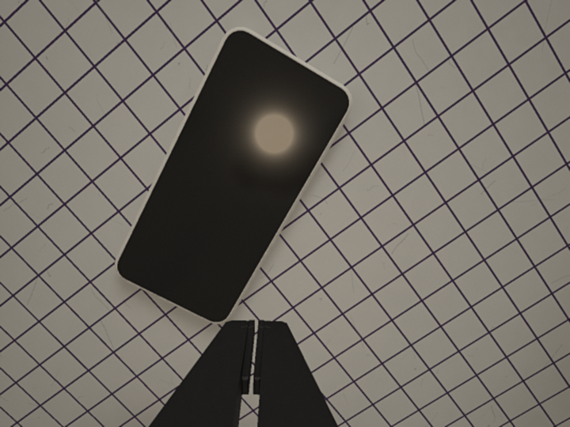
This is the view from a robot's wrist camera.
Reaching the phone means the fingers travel 18 millimetres left, 18 millimetres up and 113 millimetres forward.
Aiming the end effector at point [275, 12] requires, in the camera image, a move up.
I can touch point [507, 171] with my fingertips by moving 130 millimetres right, 19 millimetres up and 118 millimetres forward.
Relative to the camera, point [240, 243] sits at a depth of 207 millimetres.
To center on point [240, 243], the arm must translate left.
